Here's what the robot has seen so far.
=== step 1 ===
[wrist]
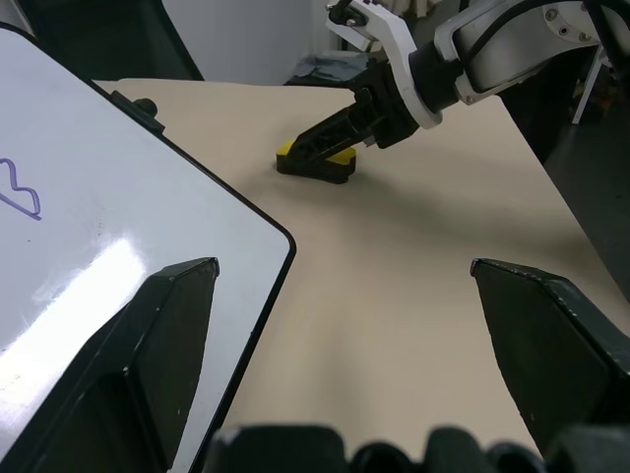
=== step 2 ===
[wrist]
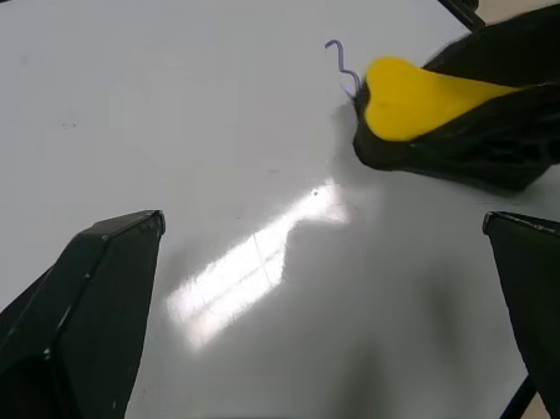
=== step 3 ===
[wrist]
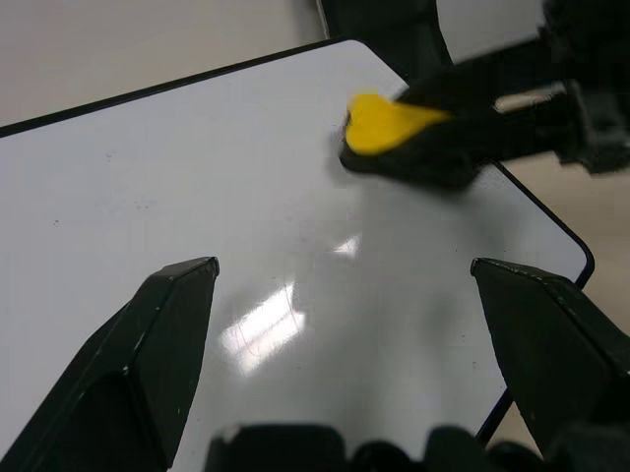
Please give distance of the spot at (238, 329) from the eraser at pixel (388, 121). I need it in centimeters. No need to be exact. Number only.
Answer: 11
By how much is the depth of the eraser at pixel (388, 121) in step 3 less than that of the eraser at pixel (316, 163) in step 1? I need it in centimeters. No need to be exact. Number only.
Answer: 17
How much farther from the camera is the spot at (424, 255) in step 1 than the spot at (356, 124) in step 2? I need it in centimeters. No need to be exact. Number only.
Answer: 10
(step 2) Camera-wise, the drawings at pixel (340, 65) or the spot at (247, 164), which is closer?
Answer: spot at (247, 164)
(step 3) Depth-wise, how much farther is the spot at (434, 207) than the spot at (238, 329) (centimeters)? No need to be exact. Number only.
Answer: 6
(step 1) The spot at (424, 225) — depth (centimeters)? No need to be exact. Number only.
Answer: 31
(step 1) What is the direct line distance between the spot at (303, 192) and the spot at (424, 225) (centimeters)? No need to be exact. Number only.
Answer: 11
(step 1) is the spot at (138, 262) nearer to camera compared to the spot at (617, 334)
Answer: no
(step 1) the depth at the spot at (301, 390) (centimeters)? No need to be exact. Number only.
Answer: 20
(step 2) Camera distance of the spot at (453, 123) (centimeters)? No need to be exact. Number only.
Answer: 15
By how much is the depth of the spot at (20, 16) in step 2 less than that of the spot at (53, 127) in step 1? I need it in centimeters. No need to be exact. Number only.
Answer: 4
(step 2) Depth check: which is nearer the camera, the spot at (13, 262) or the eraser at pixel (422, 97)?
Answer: spot at (13, 262)
